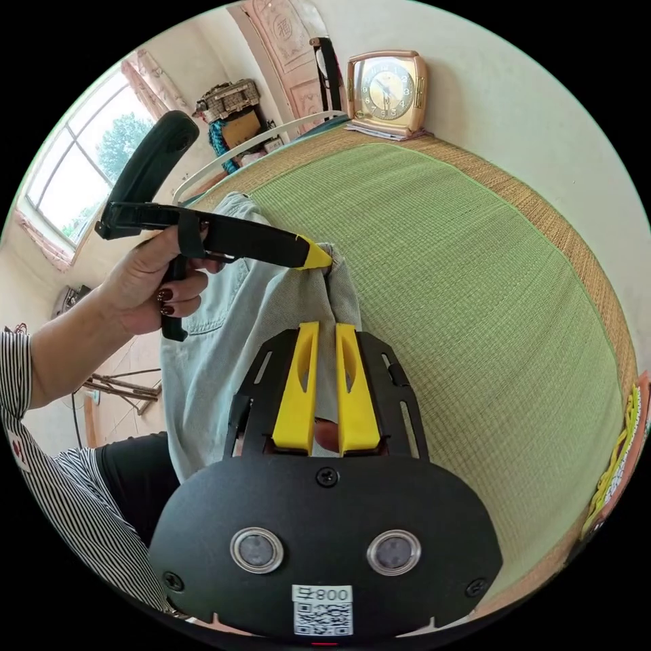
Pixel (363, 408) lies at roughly 7 centimeters from the camera.
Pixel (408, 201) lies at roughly 28 centimeters from the camera.
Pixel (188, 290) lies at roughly 14 centimeters from the camera.
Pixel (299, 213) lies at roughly 33 centimeters from the camera.
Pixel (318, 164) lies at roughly 40 centimeters from the camera.
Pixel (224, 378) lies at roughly 22 centimeters from the camera.
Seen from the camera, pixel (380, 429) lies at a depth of 6 centimeters.
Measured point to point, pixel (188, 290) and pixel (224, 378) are 12 centimeters apart.
